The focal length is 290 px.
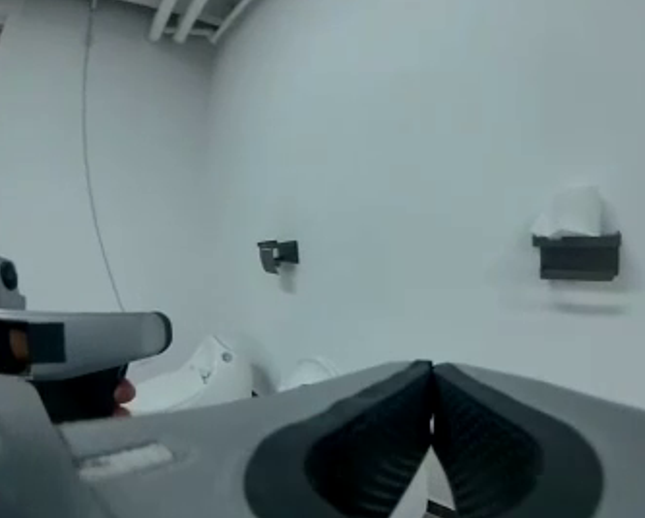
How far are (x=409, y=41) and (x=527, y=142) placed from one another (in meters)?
0.51

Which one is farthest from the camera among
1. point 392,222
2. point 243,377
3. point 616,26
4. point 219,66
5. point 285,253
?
point 219,66

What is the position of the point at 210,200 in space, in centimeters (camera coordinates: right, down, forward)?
(-82.8, -40.1, 217.9)

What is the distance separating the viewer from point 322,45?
3.453ft

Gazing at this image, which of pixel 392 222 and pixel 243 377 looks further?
pixel 243 377

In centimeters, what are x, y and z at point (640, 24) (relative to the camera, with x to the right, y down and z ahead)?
(61.7, -49.3, 24.5)

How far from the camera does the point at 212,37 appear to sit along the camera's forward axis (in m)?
1.95

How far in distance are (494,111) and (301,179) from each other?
834 mm

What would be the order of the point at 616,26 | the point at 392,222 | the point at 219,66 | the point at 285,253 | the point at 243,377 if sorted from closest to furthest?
the point at 616,26 → the point at 392,222 → the point at 285,253 → the point at 243,377 → the point at 219,66

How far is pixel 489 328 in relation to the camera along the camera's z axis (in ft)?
2.18

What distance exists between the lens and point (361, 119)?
922mm

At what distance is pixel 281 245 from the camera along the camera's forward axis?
1.32 meters

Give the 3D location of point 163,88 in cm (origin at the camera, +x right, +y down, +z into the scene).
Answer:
(-125.5, -118.5, 198.9)

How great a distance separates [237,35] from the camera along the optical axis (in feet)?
5.80

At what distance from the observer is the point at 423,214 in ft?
2.54

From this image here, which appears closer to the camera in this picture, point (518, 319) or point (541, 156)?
point (541, 156)

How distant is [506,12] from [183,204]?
7.285ft

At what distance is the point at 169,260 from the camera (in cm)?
211.3

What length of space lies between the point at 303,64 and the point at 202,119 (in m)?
1.33

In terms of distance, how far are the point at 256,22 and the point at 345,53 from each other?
1.04 metres

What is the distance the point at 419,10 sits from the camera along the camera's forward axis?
2.231ft

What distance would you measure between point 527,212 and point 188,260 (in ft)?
7.16

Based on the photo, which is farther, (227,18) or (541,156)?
(227,18)
